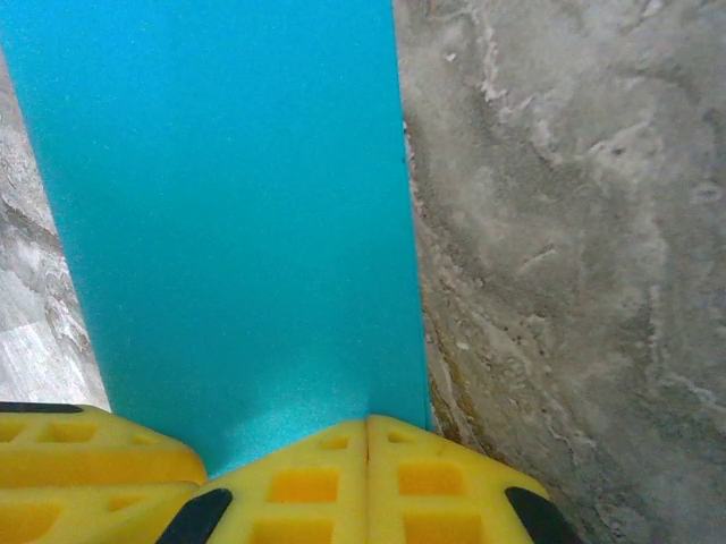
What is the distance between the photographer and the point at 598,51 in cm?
5.1

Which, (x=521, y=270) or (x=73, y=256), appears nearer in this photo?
(x=521, y=270)

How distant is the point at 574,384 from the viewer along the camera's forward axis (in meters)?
0.06

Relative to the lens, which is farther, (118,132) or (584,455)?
(118,132)

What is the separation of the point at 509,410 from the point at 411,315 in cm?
2.2

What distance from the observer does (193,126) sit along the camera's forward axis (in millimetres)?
89

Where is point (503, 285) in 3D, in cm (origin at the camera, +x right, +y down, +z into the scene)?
(2.1, 0.2, 6.7)

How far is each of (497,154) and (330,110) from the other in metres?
0.03

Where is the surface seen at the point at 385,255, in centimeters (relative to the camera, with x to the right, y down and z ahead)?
(0.4, -0.3, 7.8)

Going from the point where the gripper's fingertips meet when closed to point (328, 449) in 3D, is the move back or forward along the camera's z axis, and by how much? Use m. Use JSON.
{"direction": "back", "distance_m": 0.017}

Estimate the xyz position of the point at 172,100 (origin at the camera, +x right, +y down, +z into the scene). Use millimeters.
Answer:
(-39, -35, 90)

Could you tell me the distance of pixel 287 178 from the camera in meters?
0.08

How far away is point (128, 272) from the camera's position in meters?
0.11

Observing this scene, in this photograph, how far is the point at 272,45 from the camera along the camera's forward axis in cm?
7.6

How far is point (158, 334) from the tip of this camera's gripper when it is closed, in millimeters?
61

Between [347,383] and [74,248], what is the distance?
87 mm

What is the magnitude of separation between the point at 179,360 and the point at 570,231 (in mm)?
97

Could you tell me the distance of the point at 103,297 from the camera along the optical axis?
0.12m

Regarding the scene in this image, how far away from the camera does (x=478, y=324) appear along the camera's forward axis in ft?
0.23

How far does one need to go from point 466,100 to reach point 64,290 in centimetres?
21.4

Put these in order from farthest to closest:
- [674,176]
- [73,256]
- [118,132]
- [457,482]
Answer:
[73,256], [118,132], [457,482], [674,176]

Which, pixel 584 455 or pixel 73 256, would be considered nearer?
pixel 584 455

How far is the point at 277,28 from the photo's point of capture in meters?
0.07

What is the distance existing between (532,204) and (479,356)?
0.087ft

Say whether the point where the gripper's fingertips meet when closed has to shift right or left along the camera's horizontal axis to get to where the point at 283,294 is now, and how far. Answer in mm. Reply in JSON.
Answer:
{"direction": "left", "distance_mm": 18}

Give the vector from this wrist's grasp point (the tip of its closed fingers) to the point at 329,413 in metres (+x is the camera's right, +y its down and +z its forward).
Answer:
(-0.009, -0.005, 0.001)

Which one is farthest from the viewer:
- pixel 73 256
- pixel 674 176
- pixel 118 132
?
pixel 73 256
